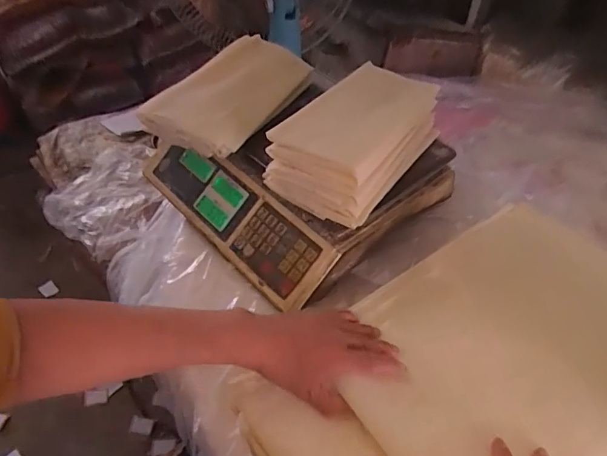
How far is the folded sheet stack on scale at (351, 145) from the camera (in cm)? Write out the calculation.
Opposite edges: (403, 76), (294, 204)
Actual span ≈ 20.7 cm
Span in pixels = √((403 - 294)² + (204 - 76)²) = 168 px
Focal length ≈ 460 px
Depth = focal length × actual span / span in pixels = 460 × 20.7 / 168 = 56.7 cm
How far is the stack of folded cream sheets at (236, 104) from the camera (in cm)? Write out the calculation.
Opposite edges: (166, 141), (294, 54)
Actual span ≈ 21.5 cm
Span in pixels = √((294 - 166)² + (141 - 54)²) = 155 px
Depth = focal length × actual span / span in pixels = 460 × 21.5 / 155 = 63.8 cm
